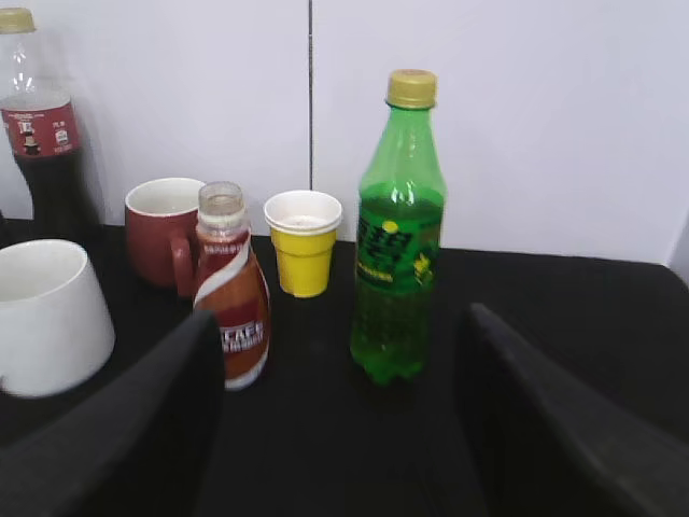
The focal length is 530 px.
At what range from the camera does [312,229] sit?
43.6cm

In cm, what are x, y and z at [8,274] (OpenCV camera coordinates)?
(-23.6, 2.4, 37.1)

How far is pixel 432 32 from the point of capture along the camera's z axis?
46.2 cm

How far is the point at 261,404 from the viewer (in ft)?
1.152

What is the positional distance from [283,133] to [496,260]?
238mm

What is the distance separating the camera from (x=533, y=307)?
1.422ft

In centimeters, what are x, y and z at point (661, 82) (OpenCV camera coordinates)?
(27.8, -13.8, 47.1)

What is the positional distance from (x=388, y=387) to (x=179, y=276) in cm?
18.9

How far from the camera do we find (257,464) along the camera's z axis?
0.315 m

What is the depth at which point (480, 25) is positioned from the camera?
0.458 m

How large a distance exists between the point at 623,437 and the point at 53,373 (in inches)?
14.59

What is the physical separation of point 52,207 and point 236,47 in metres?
0.230

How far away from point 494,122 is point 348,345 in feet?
0.842

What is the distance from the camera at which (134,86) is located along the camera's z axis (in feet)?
1.674

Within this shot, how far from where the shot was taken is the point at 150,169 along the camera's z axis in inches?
21.95

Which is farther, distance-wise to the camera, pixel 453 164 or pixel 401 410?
pixel 453 164

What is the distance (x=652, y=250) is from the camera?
548 mm

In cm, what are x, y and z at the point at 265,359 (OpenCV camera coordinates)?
(-5.6, 8.2, 36.2)

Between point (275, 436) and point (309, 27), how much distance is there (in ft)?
1.110

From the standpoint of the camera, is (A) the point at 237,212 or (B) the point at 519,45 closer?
(A) the point at 237,212
